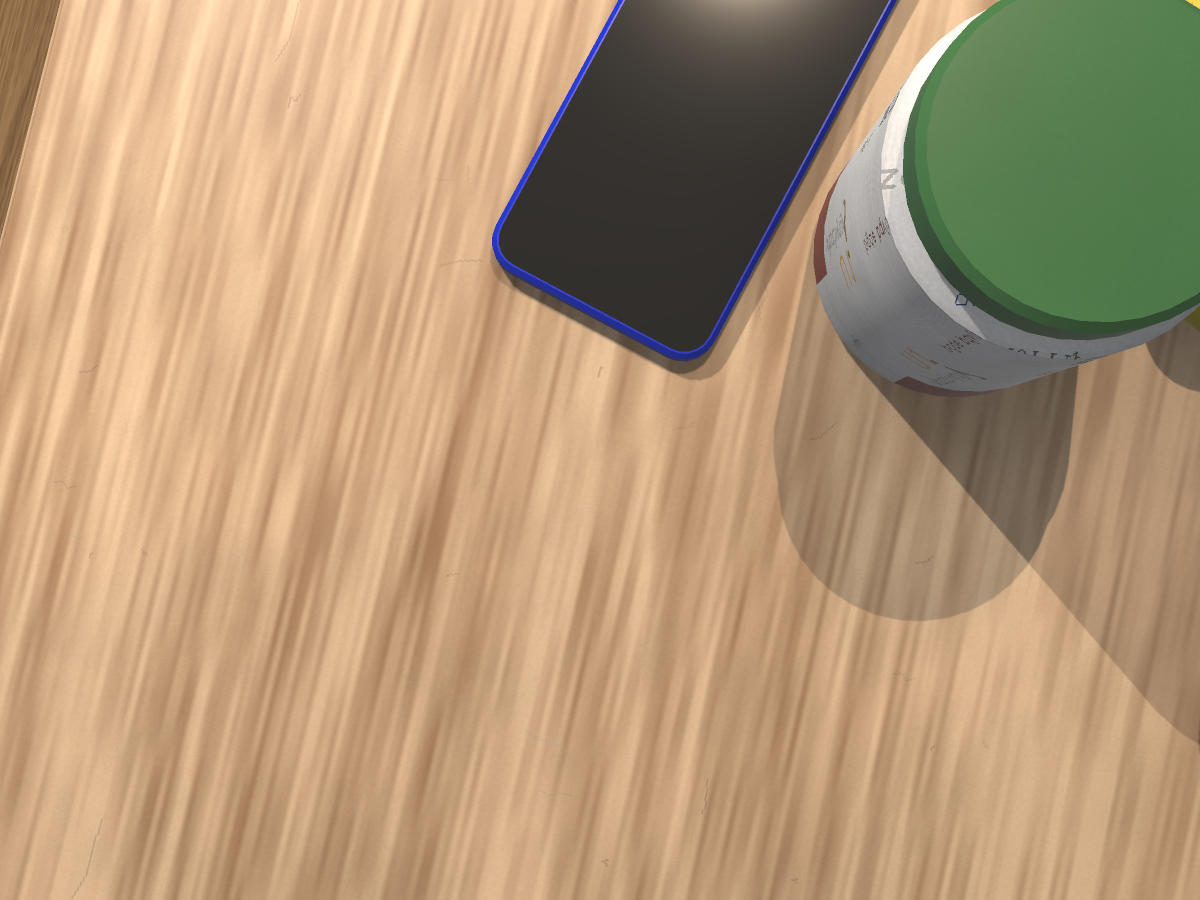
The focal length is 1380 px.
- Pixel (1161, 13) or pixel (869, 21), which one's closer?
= pixel (1161, 13)
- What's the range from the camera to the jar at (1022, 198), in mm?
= 279
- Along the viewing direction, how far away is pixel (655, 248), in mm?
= 390
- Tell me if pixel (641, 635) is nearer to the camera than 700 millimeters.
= Yep
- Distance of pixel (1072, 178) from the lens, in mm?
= 279
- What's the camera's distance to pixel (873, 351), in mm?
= 372
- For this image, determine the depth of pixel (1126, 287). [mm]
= 278
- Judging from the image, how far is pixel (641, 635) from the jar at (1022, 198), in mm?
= 171
